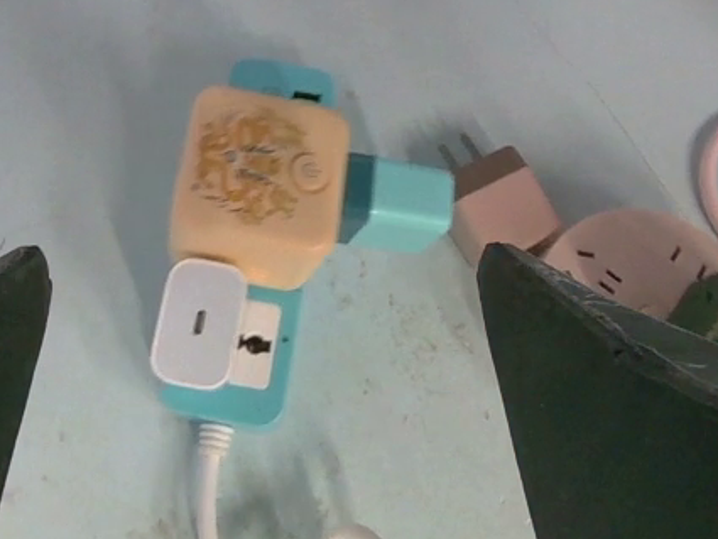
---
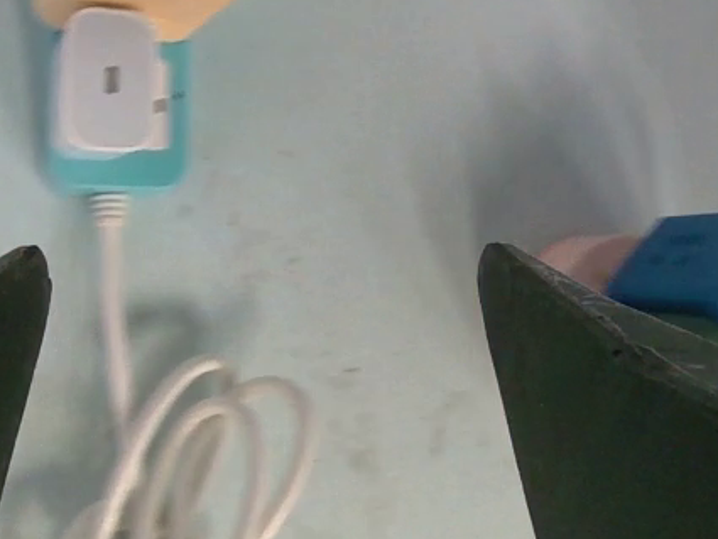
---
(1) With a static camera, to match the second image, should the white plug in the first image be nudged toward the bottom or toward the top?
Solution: Toward the top.
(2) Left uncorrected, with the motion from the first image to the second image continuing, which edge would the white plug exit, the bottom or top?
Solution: Top.
